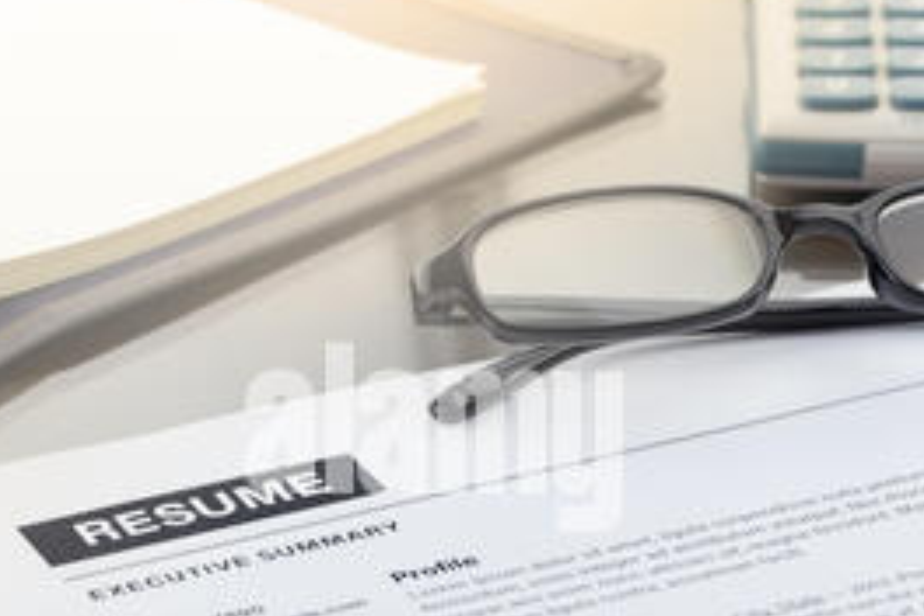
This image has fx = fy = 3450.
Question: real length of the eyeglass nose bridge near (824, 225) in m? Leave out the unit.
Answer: 0.017

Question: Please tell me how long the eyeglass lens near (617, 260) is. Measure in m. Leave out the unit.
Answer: 0.052

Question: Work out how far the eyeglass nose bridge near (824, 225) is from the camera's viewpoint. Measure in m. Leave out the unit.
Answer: 0.597

